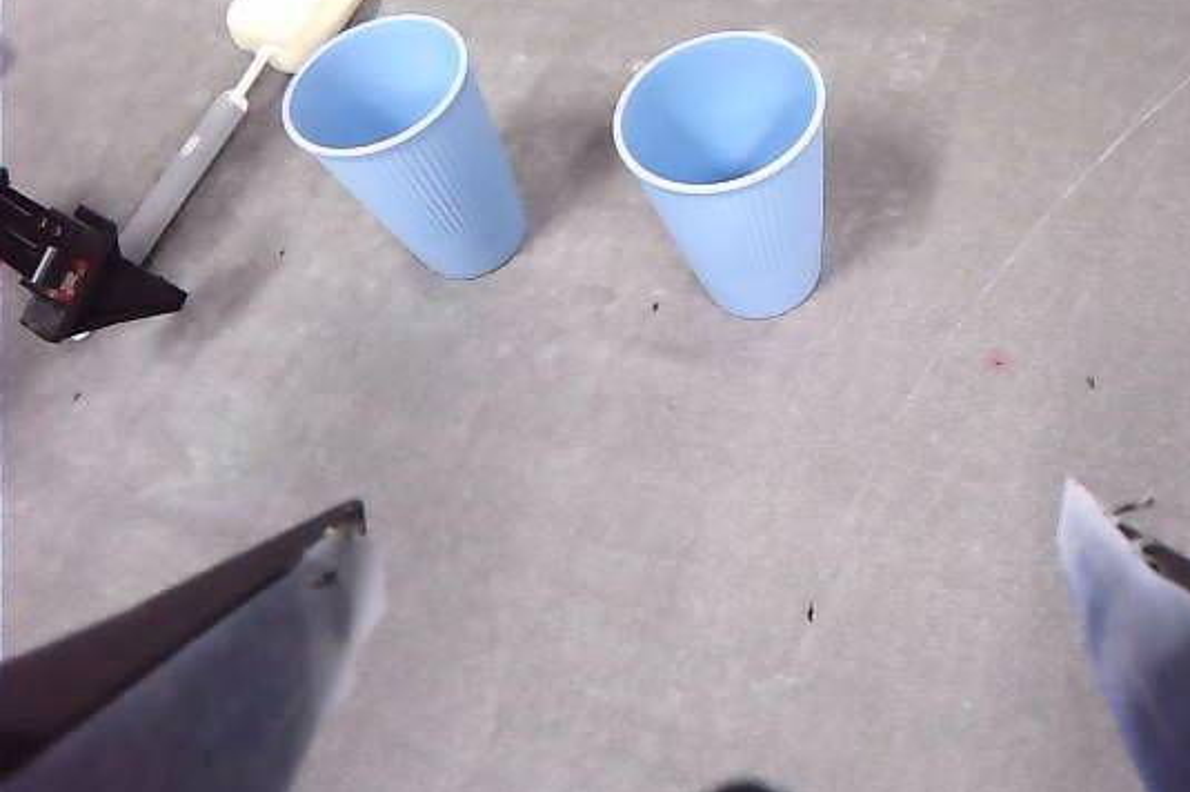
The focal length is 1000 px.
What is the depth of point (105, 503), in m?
0.467
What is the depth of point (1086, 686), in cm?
34.9
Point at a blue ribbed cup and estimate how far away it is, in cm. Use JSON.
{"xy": [383, 105], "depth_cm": 46.8}
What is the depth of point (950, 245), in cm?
45.6
